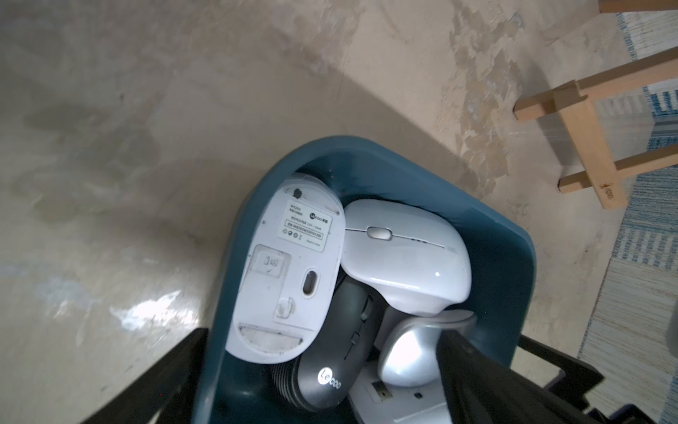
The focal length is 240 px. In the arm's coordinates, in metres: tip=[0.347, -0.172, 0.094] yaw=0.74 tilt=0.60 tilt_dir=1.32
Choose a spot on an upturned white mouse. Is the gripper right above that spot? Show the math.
Upturned white mouse: at (290, 271)
Where the gripper would land: (301, 307)
Offset right in the picture ≈ -0.005 m
Offset up in the picture ≈ 0.017 m
Picture right, in the arm's axes = (cos(yaw), sin(yaw)) = (cos(0.74), sin(0.74)) = (0.738, 0.674)
Picture up, in the arm's axes = (-sin(yaw), cos(yaw)) = (-0.674, 0.738)
Move = offset right * picture right + offset up * picture up = -0.005 * (0.738, 0.674) + 0.017 * (-0.674, 0.738) = (-0.015, 0.009) m
Goal = tip + move = (0.347, -0.172) + (-0.015, 0.009) = (0.332, -0.163) m
Distance to move = sqrt((-0.015)^2 + 0.009^2) = 0.017 m
Lined up (within 0.02 m)? 0.017 < 0.02, so yes
